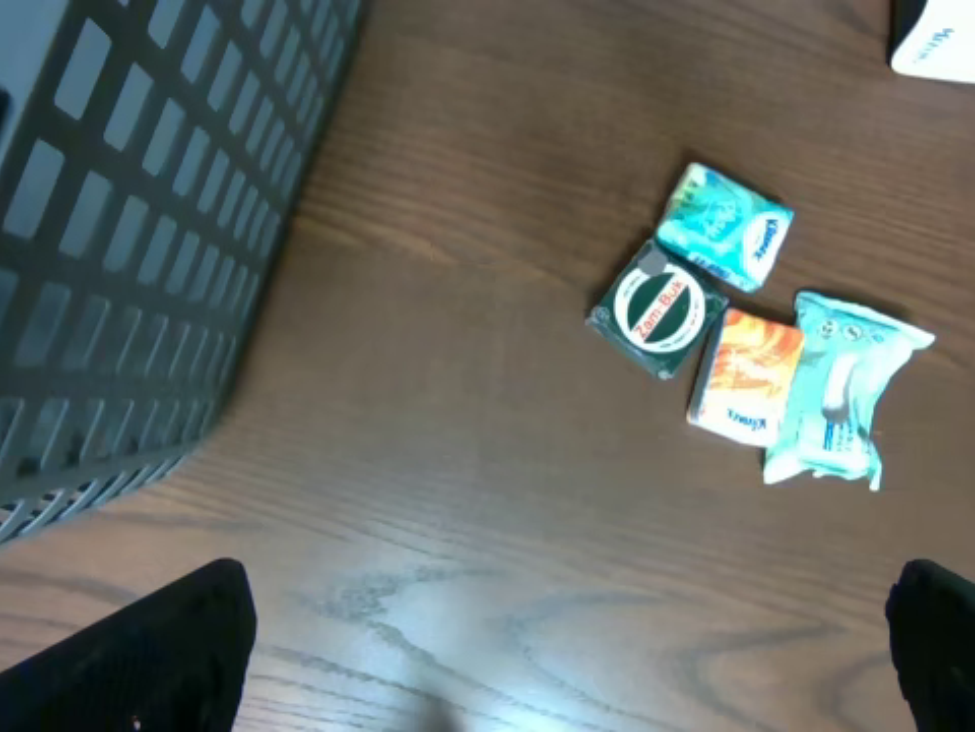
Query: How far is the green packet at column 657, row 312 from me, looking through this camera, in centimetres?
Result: about 40.3 centimetres
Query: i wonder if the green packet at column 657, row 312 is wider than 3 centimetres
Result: yes
